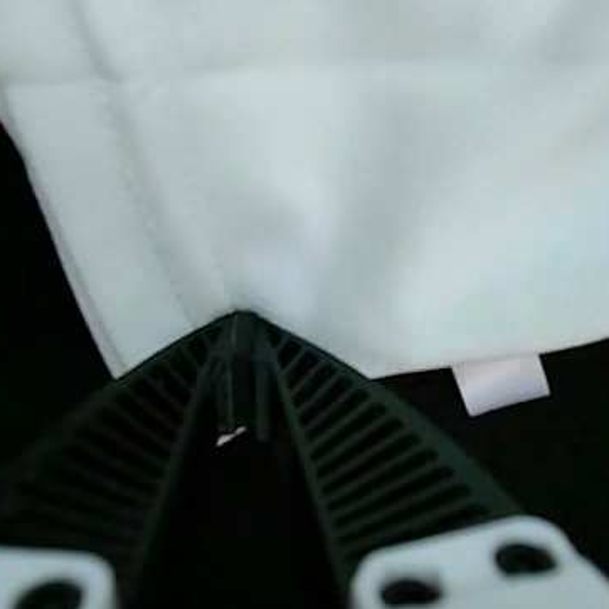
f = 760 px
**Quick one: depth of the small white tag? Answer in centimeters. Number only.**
15.8

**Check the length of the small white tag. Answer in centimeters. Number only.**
1.7

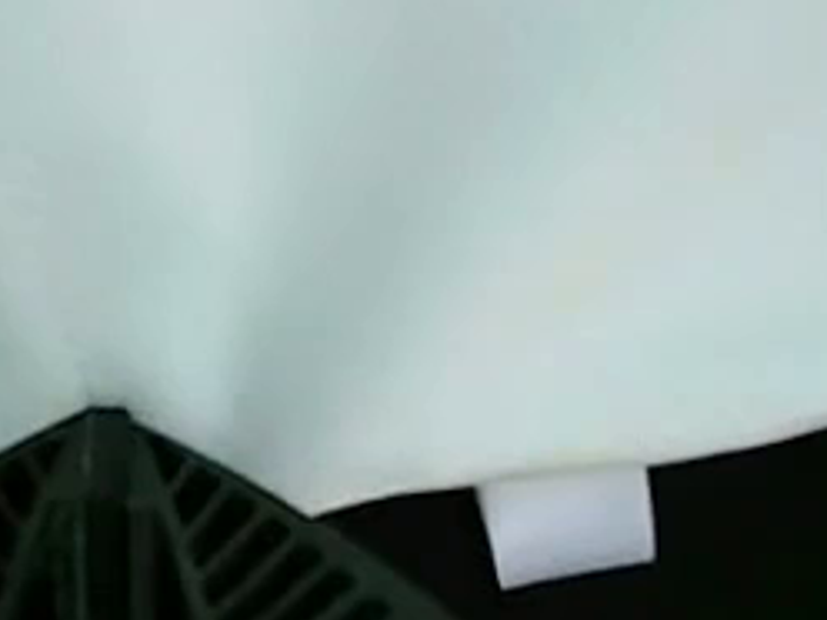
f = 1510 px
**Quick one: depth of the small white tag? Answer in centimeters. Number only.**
16.1

